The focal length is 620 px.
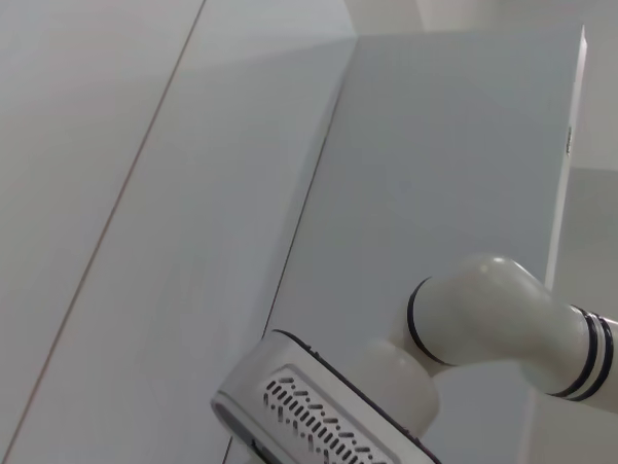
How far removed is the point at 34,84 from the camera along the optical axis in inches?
21.93

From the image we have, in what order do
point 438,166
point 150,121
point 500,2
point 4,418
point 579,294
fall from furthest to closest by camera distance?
1. point 500,2
2. point 579,294
3. point 438,166
4. point 150,121
5. point 4,418

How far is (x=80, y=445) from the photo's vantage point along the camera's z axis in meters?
0.653

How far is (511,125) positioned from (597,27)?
1.456 m

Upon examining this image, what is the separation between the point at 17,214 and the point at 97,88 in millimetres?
149

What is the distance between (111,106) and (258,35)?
296 mm

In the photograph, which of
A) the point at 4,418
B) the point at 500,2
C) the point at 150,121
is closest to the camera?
the point at 4,418

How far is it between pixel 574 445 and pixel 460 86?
1.157 m

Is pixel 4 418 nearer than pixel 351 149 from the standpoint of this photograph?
Yes

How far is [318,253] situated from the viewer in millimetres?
993

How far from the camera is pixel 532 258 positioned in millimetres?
874

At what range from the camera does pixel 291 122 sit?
0.969 metres

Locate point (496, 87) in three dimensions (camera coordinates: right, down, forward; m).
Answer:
(0.295, -0.227, 0.997)

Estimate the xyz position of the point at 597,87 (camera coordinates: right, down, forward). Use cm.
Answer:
(94.0, -47.0, 206.6)

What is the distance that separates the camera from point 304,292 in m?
0.974

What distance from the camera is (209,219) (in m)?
0.807

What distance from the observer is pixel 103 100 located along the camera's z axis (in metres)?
0.628

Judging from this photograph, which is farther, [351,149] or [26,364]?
[351,149]

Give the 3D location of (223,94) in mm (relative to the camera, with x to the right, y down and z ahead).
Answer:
(-109, -177, 804)

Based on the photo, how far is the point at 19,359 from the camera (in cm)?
57.3

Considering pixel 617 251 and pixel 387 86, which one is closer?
pixel 387 86

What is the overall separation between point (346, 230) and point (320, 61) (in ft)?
0.939

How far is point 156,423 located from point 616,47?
1977mm
